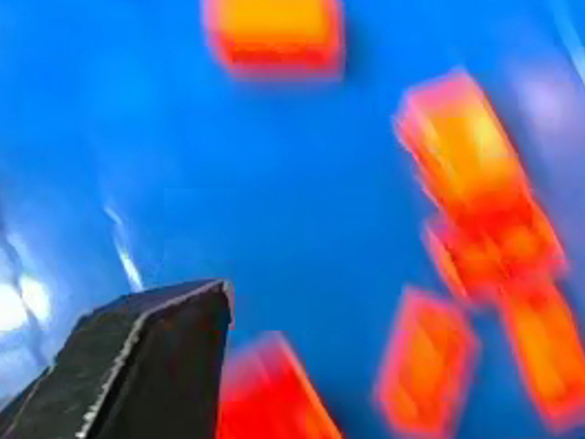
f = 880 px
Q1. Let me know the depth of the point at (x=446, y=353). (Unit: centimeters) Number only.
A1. 21.2

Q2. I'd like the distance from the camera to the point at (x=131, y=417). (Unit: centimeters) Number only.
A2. 7.1

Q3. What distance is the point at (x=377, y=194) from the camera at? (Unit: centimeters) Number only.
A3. 22.9

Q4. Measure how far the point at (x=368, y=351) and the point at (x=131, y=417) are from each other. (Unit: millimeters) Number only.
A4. 147

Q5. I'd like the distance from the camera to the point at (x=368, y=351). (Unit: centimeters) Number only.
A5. 21.4

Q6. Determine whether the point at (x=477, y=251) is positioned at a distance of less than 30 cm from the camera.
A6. yes

